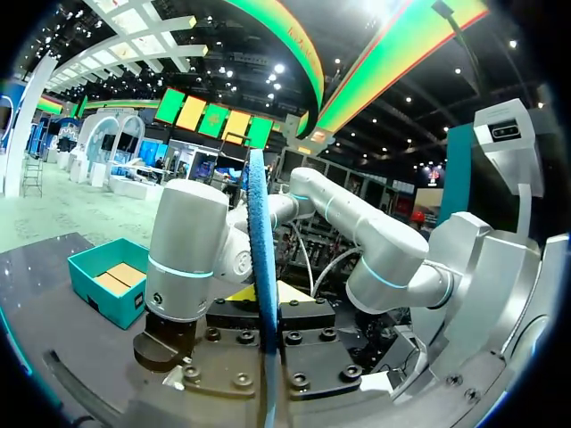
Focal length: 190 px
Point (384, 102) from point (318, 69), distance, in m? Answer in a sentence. The estimated distance from point (318, 69) to point (384, 102) is 2.230 meters.
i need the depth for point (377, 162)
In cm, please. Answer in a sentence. From where the picture was taken, point (377, 162) is about 654.2 centimeters away.
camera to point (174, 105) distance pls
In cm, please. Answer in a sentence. The camera is separated from point (174, 105) by 549.7 centimeters.
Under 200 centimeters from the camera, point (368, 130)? No.
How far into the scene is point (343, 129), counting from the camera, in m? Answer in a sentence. Seen from the camera, point (343, 129) lies at a depth of 6.311 meters.
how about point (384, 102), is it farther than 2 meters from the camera Yes.
